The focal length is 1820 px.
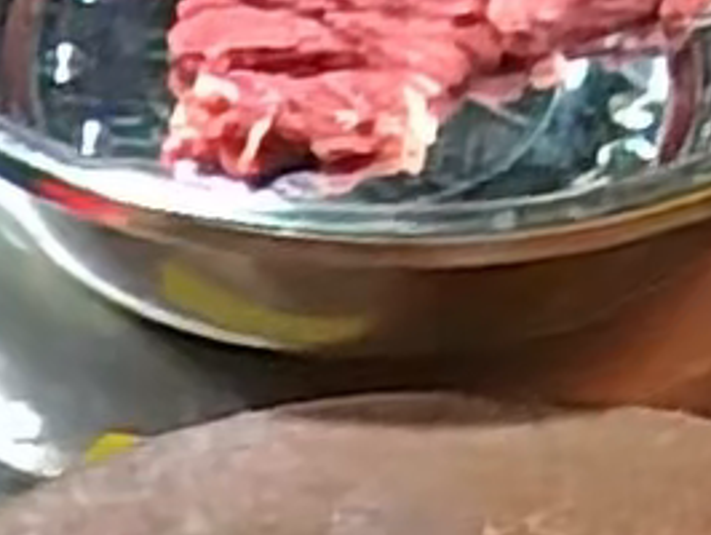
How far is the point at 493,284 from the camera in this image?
21.55 inches

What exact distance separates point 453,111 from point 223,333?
0.149 m

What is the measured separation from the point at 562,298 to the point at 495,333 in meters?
0.025

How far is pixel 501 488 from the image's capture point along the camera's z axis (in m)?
0.469

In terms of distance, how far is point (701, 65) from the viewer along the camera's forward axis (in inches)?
29.23

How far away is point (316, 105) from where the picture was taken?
63.1 centimetres

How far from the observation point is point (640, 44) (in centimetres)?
69.6

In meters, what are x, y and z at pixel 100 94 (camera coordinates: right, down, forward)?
(-0.093, -0.063, 0.658)

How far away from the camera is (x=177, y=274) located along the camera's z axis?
0.552 metres

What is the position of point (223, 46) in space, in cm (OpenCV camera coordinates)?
(-4.7, -7.8, 64.6)

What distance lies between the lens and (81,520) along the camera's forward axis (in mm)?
456

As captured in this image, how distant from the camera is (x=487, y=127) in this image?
2.144ft

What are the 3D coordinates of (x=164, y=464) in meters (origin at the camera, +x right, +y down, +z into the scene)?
(-0.049, 0.050, 0.467)

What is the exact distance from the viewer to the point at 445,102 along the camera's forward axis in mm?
659

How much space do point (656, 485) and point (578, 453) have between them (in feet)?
0.069
